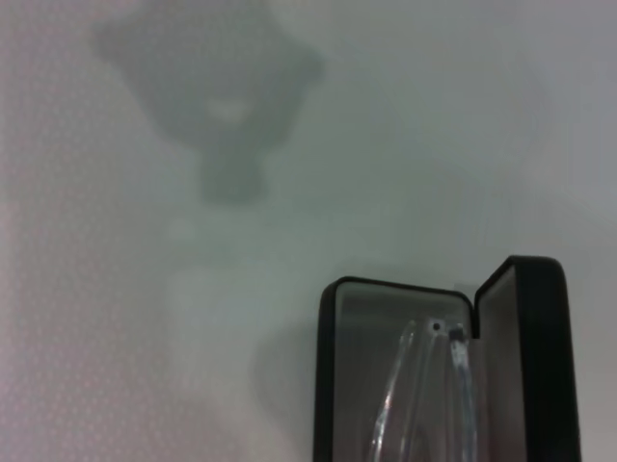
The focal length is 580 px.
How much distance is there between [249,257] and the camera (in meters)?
0.244

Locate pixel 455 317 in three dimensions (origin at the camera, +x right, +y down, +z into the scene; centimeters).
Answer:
(6.0, 3.6, 24.8)

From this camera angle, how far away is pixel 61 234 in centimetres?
21.8

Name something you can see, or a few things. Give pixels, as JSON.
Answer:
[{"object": "raised lid", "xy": [527, 367]}]

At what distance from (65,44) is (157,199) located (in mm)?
74

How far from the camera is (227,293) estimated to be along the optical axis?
23.6 cm

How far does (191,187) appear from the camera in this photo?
0.797 feet

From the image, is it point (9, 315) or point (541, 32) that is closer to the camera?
point (9, 315)

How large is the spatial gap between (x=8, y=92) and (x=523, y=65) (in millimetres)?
271

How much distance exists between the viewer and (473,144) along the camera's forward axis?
0.310m

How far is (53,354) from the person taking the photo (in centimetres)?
20.5

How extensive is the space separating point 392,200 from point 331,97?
59 millimetres

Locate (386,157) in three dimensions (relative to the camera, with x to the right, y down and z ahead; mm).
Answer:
(35, -37, 289)

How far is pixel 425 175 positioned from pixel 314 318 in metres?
0.099

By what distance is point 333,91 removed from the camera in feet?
0.947

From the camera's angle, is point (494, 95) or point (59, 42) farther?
point (494, 95)

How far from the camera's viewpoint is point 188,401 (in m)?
0.217

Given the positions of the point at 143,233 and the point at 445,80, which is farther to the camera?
the point at 445,80
